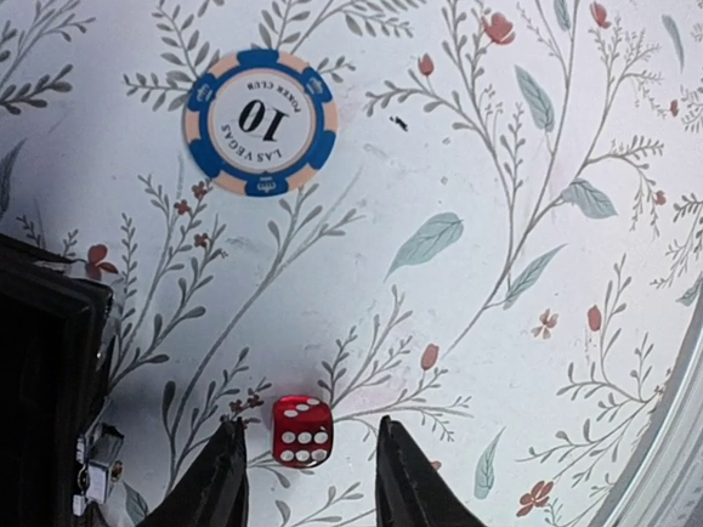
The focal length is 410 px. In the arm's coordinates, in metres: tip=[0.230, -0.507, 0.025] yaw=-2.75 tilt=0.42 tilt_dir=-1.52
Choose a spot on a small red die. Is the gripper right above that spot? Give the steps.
Small red die: at (302, 432)
Spot straight below the gripper: (310, 430)
Offset right in the picture ≈ -0.003 m
Offset up in the picture ≈ -0.001 m
Picture right, in the arm's axes = (cos(yaw), sin(yaw)) = (cos(-2.75), sin(-2.75)) = (-0.924, -0.382)
Picture up, in the arm's axes = (-sin(yaw), cos(yaw)) = (0.382, -0.924)
Move = offset right × picture right + offset up × picture up = -0.003 × (-0.924, -0.382) + (-0.001) × (0.382, -0.924) = (0.002, 0.002) m
Target = tip + move = (0.230, -0.507) + (0.002, 0.002) = (0.232, -0.505) m
Distance to move = √(0.002² + 0.002²) = 0.003 m
Lined up (within 0.02 m)? 0.003 < 0.02, so yes
